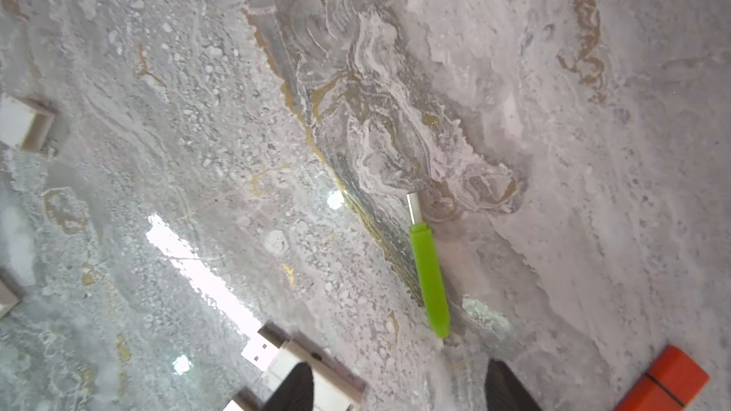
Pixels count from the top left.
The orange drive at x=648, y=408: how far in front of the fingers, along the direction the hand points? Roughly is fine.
0.02 m.
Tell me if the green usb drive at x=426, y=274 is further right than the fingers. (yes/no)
yes
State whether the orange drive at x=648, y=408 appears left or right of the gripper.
For the orange drive at x=648, y=408, it's right.
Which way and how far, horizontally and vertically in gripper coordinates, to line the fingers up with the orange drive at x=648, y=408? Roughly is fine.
It's 0.11 m right and 0.05 m down.
